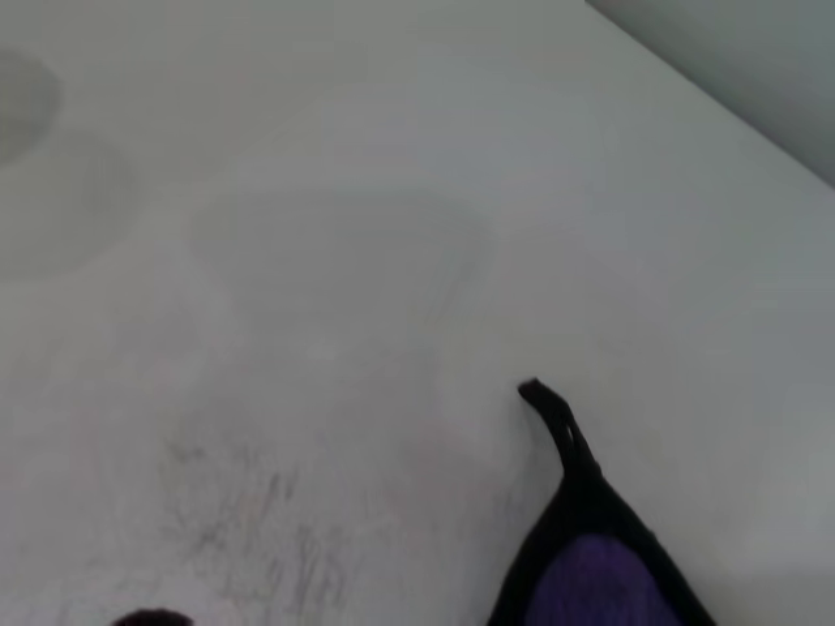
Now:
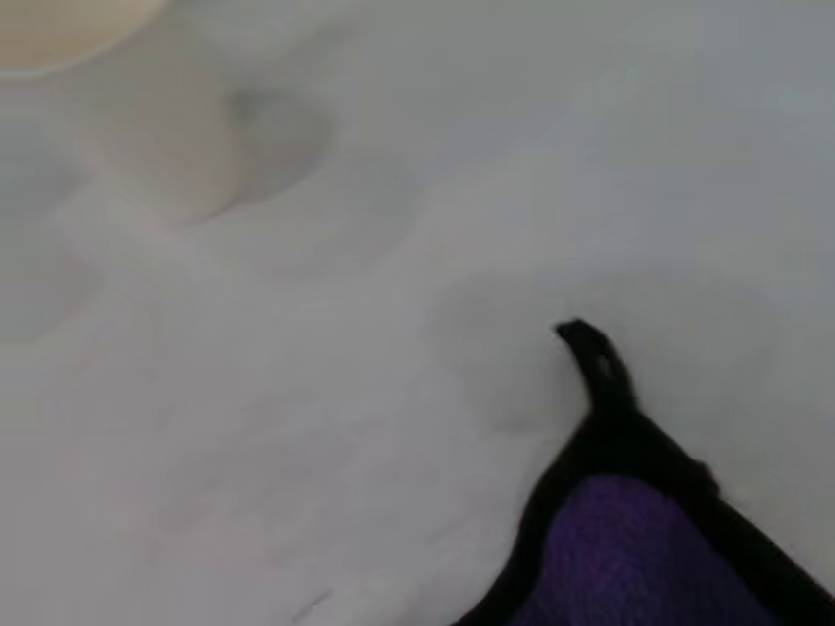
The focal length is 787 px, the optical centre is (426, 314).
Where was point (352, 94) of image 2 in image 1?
[47, 99]
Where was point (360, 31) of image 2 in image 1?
[66, 28]
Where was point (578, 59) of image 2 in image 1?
[286, 103]
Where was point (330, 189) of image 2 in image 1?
[7, 205]
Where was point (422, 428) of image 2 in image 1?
[73, 478]
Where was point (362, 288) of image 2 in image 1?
[28, 321]
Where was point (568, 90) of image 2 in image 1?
[272, 135]
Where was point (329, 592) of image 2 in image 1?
out of view
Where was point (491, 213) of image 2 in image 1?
[178, 253]
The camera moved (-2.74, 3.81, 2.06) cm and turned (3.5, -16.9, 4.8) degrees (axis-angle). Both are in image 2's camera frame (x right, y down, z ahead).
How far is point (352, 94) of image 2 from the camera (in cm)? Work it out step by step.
In image 1: (47, 99)
Lens distortion: small
With the camera's turn undone = (47, 99) rotated by (-3.5, 16.9, -4.8) degrees = (294, 187)
Parallax in y = 187 - 94 = 93 px
Pixels from centre = 187 - 314 = -127 px
Depth = (focal length * move down - pixels from centre * move ahead) / parallax = (787 * 3.81 - (-127) * 2.06) / 93 = (2998.47 - (-261.62)) / 93 = 3260.09 / 93 = 35.1 cm
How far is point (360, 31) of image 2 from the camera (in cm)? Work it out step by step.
In image 1: (66, 28)
Lens distortion: small
With the camera's turn undone = (66, 28) rotated by (-3.5, 16.9, -4.8) degrees = (306, 122)
Parallax in y = 122 - 31 = 91 px
Pixels from centre = 122 - 314 = -192 px
Depth = (focal length * move down - pixels from centre * move ahead) / parallax = (787 * 3.81 - (-192) * 2.06) / 91 = (2998.47 - (-395.52)) / 91 = 3393.99 / 91 = 37.3 cm
